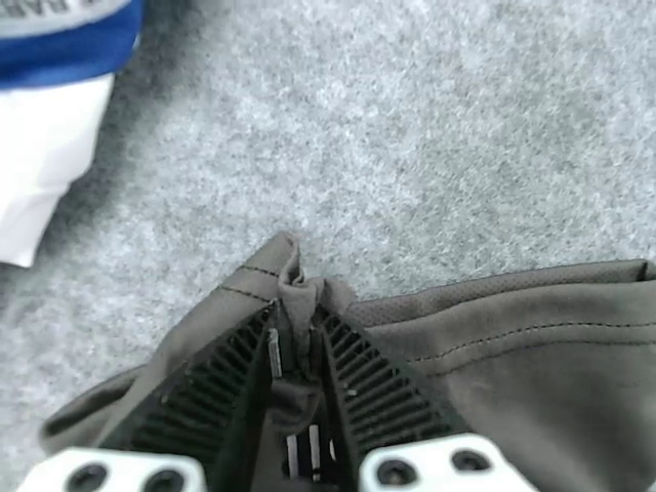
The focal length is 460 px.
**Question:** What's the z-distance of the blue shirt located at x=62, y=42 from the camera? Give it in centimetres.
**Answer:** 8.6

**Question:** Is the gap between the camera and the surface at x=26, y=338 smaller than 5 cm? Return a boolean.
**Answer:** false

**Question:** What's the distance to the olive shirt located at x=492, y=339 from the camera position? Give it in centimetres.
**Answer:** 13.5

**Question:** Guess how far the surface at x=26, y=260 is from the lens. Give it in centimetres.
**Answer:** 11.1

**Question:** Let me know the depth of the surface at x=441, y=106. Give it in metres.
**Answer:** 0.128

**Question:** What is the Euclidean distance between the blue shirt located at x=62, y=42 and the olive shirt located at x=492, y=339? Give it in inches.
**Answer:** 5.0

